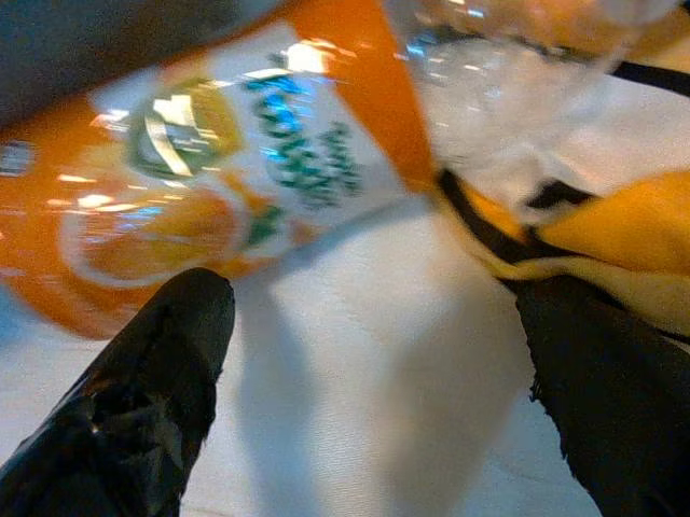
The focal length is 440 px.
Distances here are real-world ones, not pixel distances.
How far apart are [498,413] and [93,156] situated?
4.28 inches

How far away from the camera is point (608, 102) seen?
0.105 meters

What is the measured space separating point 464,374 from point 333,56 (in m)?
0.081

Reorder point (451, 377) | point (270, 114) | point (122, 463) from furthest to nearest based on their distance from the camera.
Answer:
point (451, 377), point (270, 114), point (122, 463)

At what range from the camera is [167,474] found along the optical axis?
6.5 cm

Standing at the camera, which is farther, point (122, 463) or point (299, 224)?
point (299, 224)

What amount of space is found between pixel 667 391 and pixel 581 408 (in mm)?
18

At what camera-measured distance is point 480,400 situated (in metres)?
0.108

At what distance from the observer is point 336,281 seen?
122 mm

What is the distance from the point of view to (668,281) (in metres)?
0.079

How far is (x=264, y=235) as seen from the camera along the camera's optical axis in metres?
0.106

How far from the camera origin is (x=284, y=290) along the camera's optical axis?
0.403ft

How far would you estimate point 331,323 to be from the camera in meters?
0.120

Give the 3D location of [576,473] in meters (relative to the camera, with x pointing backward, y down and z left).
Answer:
(-0.078, 0.039, -0.042)

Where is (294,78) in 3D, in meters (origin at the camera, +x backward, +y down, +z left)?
(-0.090, -0.037, 0.010)

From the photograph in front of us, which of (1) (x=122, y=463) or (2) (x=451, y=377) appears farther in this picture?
(2) (x=451, y=377)

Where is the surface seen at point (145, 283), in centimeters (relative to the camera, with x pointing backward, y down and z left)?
(-10.0, 0.7, 4.6)

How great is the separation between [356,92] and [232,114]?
0.026 metres

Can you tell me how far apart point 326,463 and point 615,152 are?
10.4 centimetres

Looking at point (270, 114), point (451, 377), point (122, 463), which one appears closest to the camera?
point (122, 463)

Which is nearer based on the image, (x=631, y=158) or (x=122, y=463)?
(x=122, y=463)

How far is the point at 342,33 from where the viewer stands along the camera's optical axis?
3.52 inches
